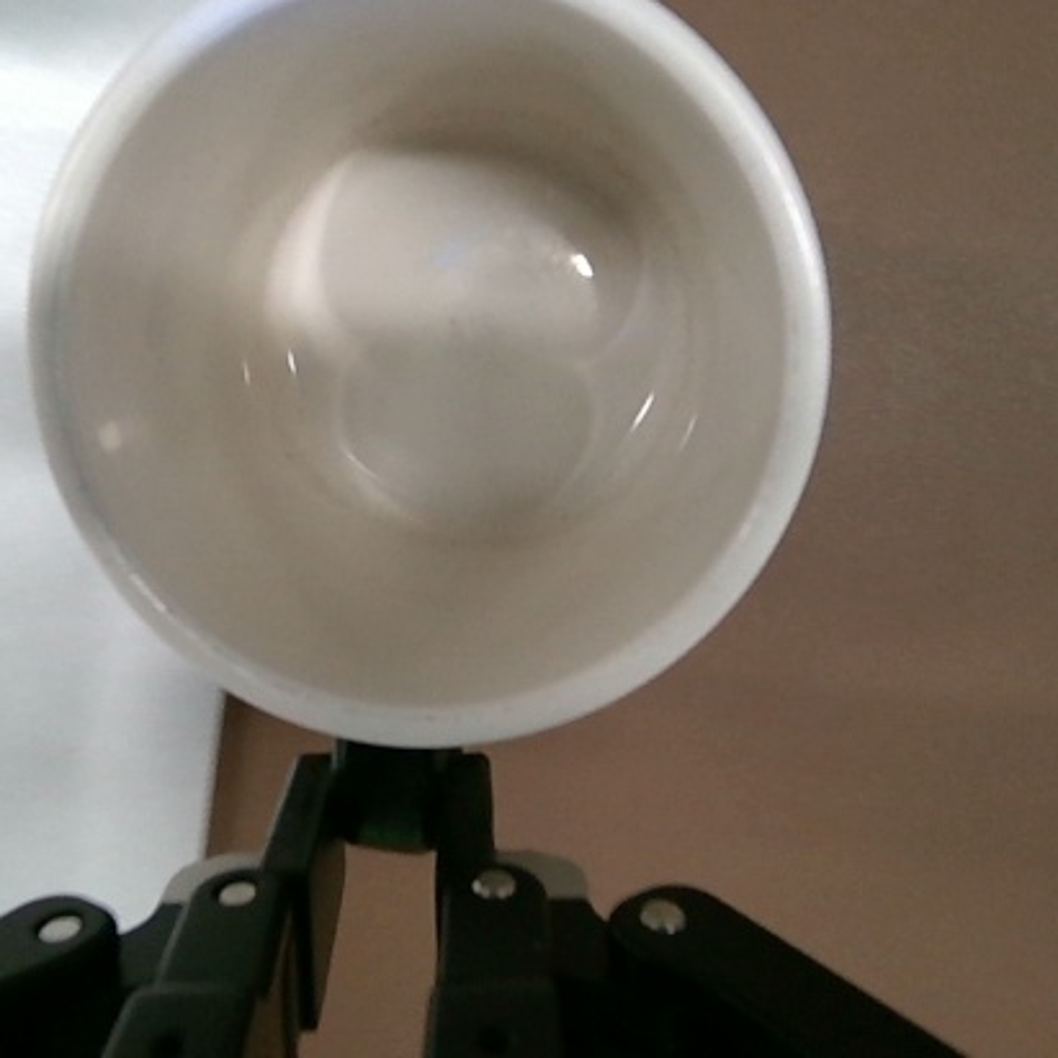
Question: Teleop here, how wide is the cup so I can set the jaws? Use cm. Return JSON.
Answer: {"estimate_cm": 9.6}

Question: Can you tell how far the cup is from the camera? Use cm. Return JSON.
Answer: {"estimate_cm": 18.2}

